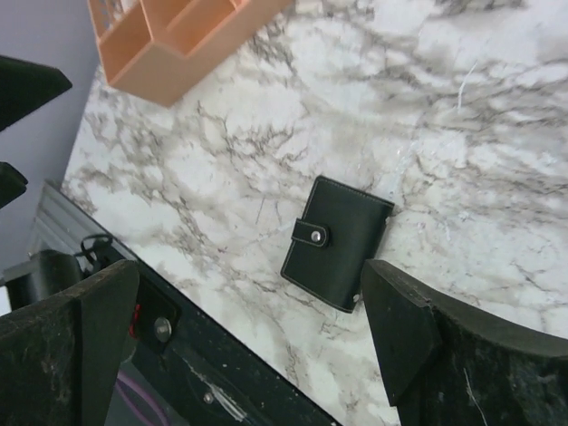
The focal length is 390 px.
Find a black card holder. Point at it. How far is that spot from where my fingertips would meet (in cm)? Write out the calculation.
Where the fingertips would meet: at (250, 268), depth ≈ 14.9 cm
Black card holder: at (338, 230), depth ≈ 34.9 cm
Ahead = object depth − fingertip depth = 34.9 − 14.9 = 20.0 cm
Right of the fingertips ≈ 6.9 cm
Down from the fingertips ≈ -0.9 cm
Straight-line distance = √(ahead² + right² + down²) = √(20.0² + 6.9² + (-0.9)²) = 21.2 cm
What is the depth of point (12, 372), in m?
0.07
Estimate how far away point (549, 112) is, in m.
0.28
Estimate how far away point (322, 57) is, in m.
0.39
